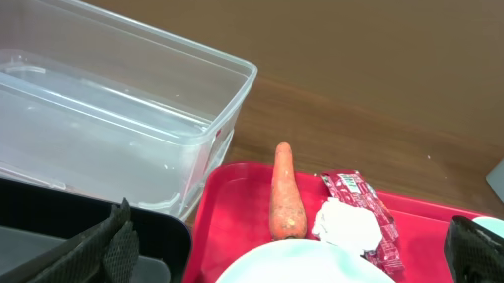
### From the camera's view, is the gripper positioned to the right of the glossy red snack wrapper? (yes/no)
no

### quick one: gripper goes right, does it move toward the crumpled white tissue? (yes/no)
yes

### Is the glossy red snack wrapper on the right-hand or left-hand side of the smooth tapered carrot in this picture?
right

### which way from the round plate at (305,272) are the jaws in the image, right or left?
left

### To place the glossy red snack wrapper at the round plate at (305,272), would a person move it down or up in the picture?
down

